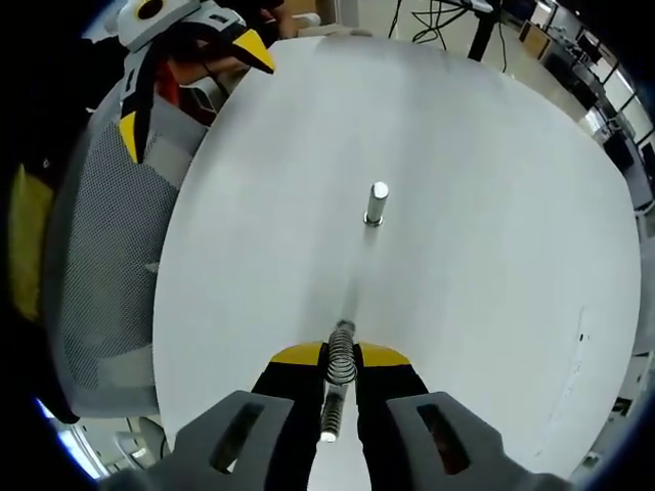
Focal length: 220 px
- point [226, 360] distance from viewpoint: 6.7 inches.
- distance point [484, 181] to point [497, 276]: 4.0 inches.
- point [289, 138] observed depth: 8.3 inches.
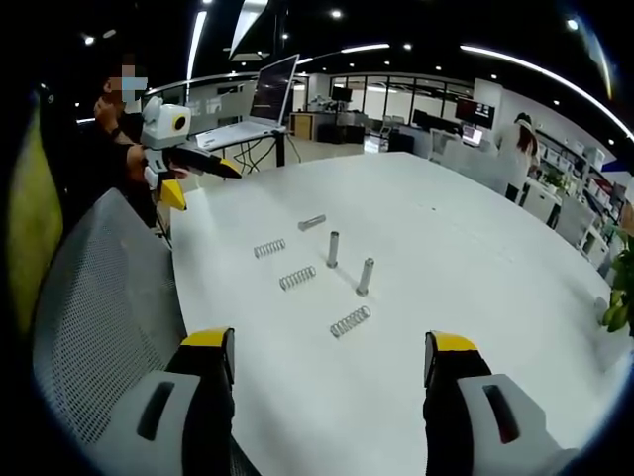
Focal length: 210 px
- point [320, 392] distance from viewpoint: 6.7 inches.
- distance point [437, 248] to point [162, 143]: 19.9 inches.
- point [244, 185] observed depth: 21.8 inches.
